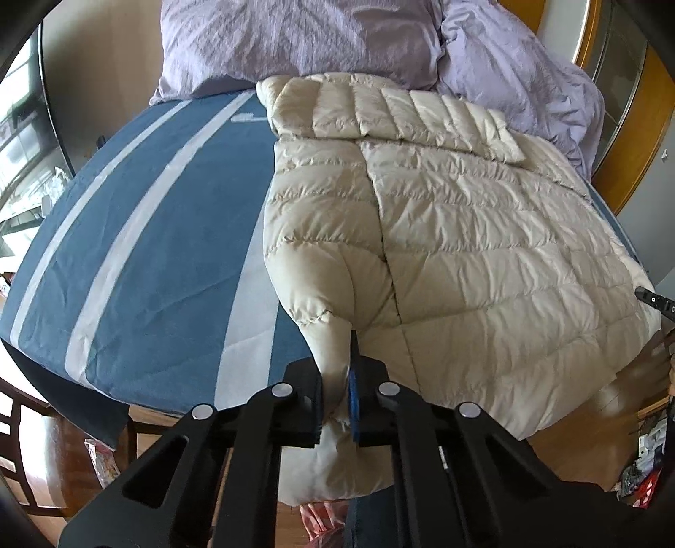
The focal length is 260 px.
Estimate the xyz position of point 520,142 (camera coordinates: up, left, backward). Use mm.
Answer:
(235, -329, -336)

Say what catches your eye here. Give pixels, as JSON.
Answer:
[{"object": "lilac duvet", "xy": [528, 76]}, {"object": "dark chair", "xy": [17, 422]}]

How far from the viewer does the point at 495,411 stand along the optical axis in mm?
112

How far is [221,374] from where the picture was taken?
12.5 centimetres

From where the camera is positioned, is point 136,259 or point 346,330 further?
point 136,259

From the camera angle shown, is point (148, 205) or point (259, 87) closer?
point (148, 205)

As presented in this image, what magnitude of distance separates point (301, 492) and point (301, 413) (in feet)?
0.187

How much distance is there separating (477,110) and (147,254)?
0.452 m

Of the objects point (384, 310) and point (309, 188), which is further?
point (309, 188)

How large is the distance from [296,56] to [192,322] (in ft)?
1.542

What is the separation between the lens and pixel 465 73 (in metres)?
0.379

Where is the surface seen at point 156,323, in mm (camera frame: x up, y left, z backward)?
(-32, 116, -135)

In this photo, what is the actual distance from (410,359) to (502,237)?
12.7 cm

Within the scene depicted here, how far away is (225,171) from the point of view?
226mm

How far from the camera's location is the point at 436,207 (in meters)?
0.186

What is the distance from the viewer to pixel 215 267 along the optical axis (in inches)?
6.44

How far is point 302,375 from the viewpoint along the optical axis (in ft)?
0.300

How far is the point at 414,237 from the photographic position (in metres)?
0.168
